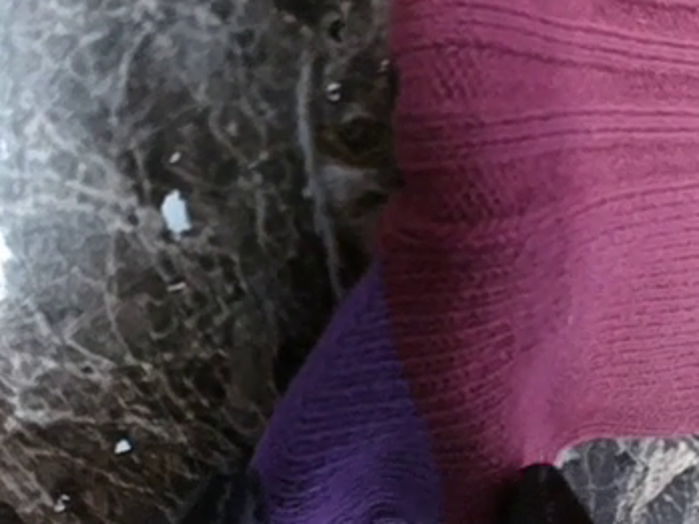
distance from camera to the surface at (635,155)?
=> It's 8.9cm away.
For this image, is the camera closer to the surface at (111,63) or not, when compared with the surface at (629,376)?
=> Yes
From this vantage point, how far off is the surface at (563,29)?
=> About 8.0cm.
What's the z-distance of the surface at (183,446) from the camera?
=> Somewhere near 9.3cm.
Depth reading at the surface at (147,243)?
=> 8.4cm or so.
